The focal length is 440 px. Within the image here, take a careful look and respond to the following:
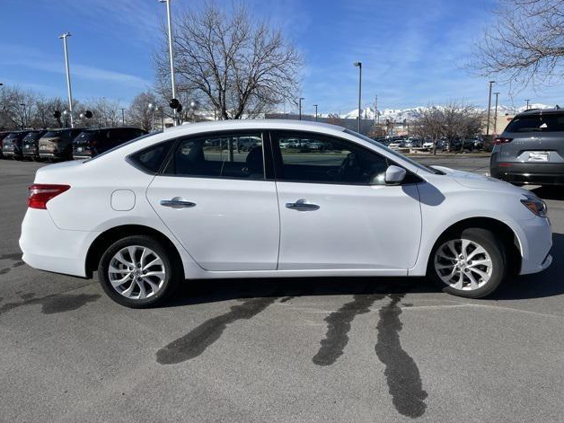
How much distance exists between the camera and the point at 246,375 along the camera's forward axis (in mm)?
2940

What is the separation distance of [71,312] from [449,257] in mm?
3496

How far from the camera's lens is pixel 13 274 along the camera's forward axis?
5029 mm

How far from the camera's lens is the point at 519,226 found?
13.0 feet

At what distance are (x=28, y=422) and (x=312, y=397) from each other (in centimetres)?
162

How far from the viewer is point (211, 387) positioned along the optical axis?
2810mm

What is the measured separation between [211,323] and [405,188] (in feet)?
6.72

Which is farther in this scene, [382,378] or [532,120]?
[532,120]

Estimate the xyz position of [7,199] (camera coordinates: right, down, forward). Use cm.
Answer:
(-663, -28, 1068)

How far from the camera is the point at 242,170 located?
396cm

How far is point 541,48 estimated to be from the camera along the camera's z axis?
13275mm

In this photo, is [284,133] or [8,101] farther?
[8,101]

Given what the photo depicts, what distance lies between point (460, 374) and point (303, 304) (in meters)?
1.55

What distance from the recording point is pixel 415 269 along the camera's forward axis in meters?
4.02

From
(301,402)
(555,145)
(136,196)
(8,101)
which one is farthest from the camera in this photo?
(8,101)

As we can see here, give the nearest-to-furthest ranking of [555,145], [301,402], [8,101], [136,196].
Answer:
[301,402] < [136,196] < [555,145] < [8,101]

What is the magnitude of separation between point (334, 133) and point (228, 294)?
1872mm

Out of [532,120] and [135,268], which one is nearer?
[135,268]

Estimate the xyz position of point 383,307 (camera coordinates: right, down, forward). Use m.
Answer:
(0.92, 0.87, 4.00)

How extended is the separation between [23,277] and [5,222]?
370 centimetres

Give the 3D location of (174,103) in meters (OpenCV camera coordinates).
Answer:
(-5.21, -5.23, 21.42)

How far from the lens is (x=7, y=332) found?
141 inches

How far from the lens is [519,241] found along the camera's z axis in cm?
400
